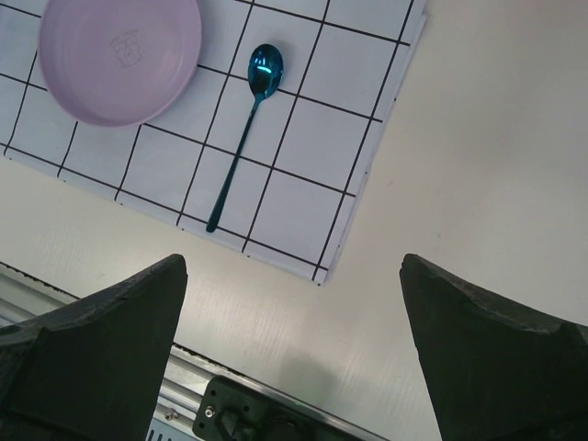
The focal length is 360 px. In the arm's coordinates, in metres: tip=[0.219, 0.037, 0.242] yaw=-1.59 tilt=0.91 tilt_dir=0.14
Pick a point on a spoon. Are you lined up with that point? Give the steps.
Spoon: at (266, 63)
Where the gripper would land if it went straight down: (335, 236)
Offset right in the image ≈ -0.067 m
Offset up in the image ≈ 0.176 m
Image right, in the arm's axes = (cos(yaw), sin(yaw)) = (cos(-1.59), sin(-1.59)) = (-0.019, -1.000)
Image up, in the arm's axes = (-sin(yaw), cos(yaw)) = (1.000, -0.019)
Move = offset right × image right + offset up × image up = -0.067 × (-0.019, -1.000) + 0.176 × (1.000, -0.019) = (0.177, 0.064) m
Goal = tip + move = (0.219, 0.037) + (0.177, 0.064) = (0.396, 0.101) m
Length of the move = √(0.177² + 0.064²) = 0.188 m
Lined up (within 0.02 m)? 0.188 ≥ 0.02, so no
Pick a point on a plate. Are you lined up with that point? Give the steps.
Plate: at (117, 59)
Where the gripper would land if it went straight down: (335, 236)
Offset right in the image ≈ -0.254 m
Offset up in the image ≈ 0.205 m
Image right, in the arm's axes = (cos(yaw), sin(yaw)) = (cos(-1.59), sin(-1.59)) = (-0.019, -1.000)
Image up, in the arm's axes = (-sin(yaw), cos(yaw)) = (1.000, -0.019)
Move = offset right × image right + offset up × image up = -0.254 × (-0.019, -1.000) + 0.205 × (1.000, -0.019) = (0.210, 0.250) m
Goal = tip + move = (0.219, 0.037) + (0.210, 0.250) = (0.429, 0.287) m
Length of the move = √(0.210² + 0.250²) = 0.326 m
Lined up (within 0.02 m)? 0.326 ≥ 0.02, so no
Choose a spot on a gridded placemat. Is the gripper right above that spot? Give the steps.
Gridded placemat: at (315, 135)
Where the gripper would land if it went straight down: (335, 236)
Offset right in the image ≈ -0.021 m
Offset up in the image ≈ 0.109 m
Image right, in the arm's axes = (cos(yaw), sin(yaw)) = (cos(-1.59), sin(-1.59)) = (-0.019, -1.000)
Image up, in the arm's axes = (-sin(yaw), cos(yaw)) = (1.000, -0.019)
Move = offset right × image right + offset up × image up = -0.021 × (-0.019, -1.000) + 0.109 × (1.000, -0.019) = (0.109, 0.019) m
Goal = tip + move = (0.219, 0.037) + (0.109, 0.019) = (0.328, 0.056) m
Length of the move = √(0.109² + 0.019²) = 0.111 m
Lined up (within 0.02 m)? 0.111 ≥ 0.02, so no
